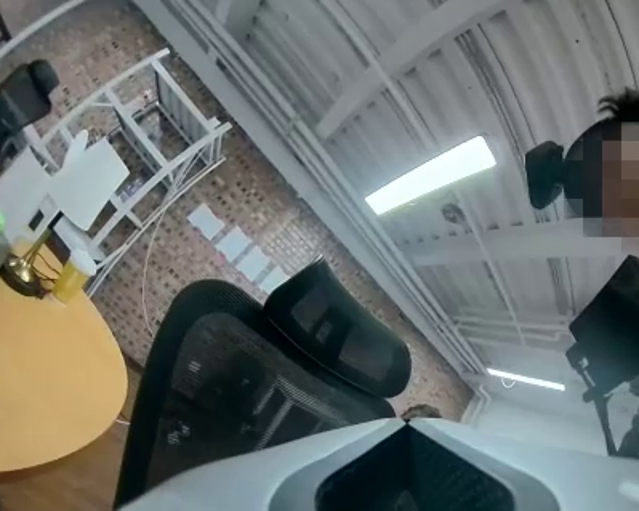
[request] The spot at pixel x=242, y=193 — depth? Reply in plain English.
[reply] The spot at pixel x=242, y=193 has a depth from the camera of 251.6 cm.
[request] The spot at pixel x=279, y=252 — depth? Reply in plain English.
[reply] The spot at pixel x=279, y=252 has a depth from the camera of 257.7 cm.
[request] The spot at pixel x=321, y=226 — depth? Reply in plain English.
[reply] The spot at pixel x=321, y=226 has a depth from the camera of 279.1 cm.
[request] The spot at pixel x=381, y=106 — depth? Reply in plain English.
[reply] The spot at pixel x=381, y=106 has a depth from the camera of 191.7 cm.
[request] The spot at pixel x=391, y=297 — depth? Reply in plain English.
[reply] The spot at pixel x=391, y=297 has a depth from the camera of 298.6 cm.
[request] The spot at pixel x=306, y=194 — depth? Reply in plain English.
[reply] The spot at pixel x=306, y=194 has a depth from the camera of 272.2 cm.
